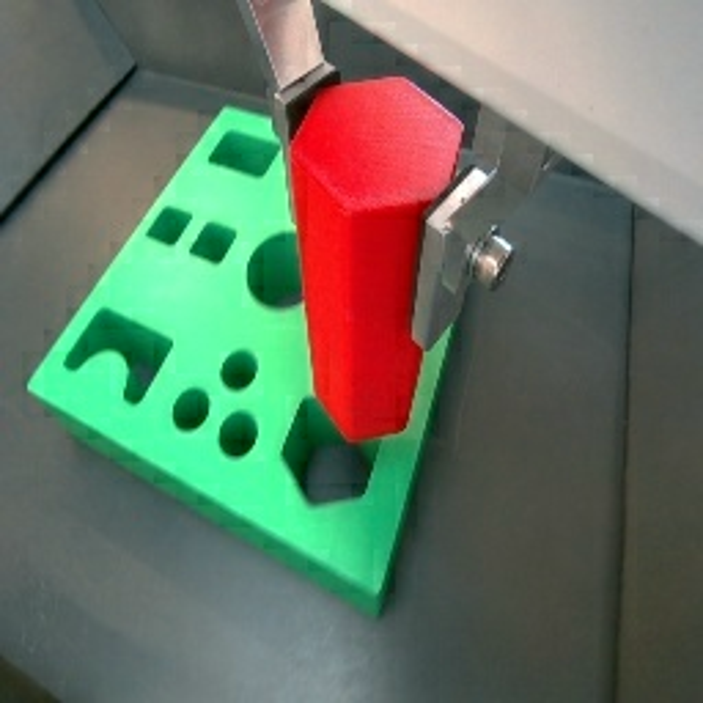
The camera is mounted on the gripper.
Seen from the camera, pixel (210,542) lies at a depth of 259 mm.
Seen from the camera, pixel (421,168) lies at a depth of 118 mm.
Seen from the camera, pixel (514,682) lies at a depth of 219 mm.
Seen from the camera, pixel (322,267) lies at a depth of 132 mm.
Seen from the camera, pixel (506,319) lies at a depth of 318 mm.
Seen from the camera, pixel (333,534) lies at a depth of 208 mm.
